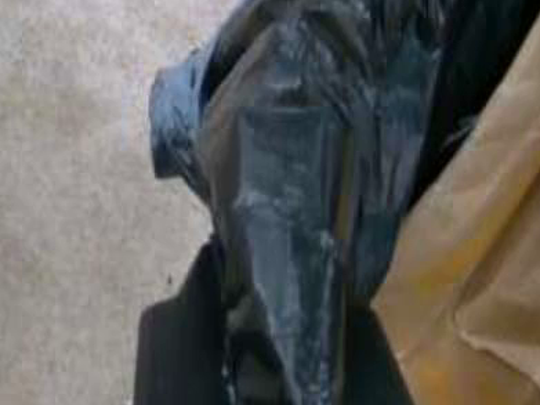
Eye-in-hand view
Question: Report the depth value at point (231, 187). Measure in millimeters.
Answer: 105 mm

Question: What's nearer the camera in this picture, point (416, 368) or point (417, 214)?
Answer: Point (417, 214)

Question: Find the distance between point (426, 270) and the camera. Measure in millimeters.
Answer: 172 mm

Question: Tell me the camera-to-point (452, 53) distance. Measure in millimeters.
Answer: 142 mm

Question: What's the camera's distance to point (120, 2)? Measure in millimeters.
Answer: 769 mm

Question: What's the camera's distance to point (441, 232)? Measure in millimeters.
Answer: 165 mm

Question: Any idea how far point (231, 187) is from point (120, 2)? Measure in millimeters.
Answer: 704 mm

